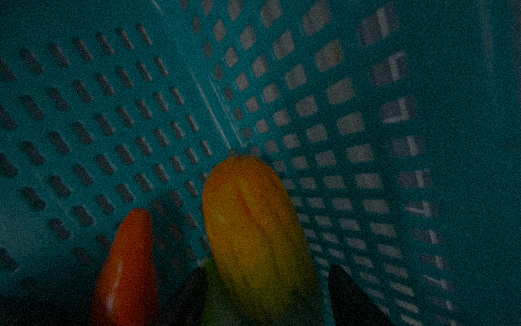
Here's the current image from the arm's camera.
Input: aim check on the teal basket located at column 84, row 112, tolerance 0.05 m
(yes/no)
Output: No.
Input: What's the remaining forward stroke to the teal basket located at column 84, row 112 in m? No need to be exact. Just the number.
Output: 0.04
